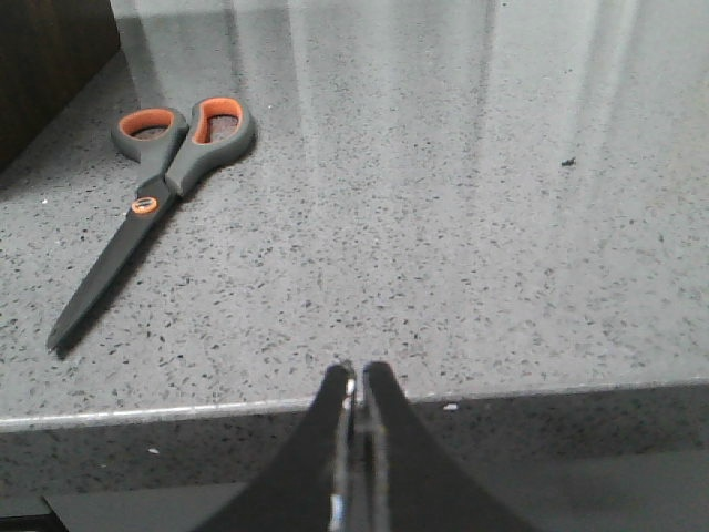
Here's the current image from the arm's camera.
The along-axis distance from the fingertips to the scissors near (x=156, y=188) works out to 15.0 centimeters.
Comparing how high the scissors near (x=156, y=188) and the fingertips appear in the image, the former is higher.
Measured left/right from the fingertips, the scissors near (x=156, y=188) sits 9.2 centimeters left.
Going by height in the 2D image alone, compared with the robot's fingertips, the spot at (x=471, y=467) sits lower.
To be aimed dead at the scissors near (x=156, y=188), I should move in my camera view up.
